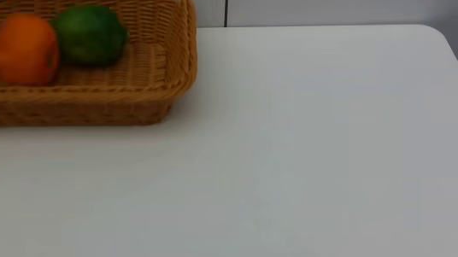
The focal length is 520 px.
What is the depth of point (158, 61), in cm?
63.8
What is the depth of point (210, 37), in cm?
67.8
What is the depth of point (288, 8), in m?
0.674
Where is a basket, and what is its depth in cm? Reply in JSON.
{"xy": [134, 91], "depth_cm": 50.4}
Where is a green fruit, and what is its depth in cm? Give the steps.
Position in the image: (92, 36)
Edge pixels: (57, 35), (127, 35)
Apparent size = 127 - 57 = 70 px
Real size: about 8.0 cm
Distance = focal length * real size / apparent size = 520 * 8.0 / 70 = 59.4 cm
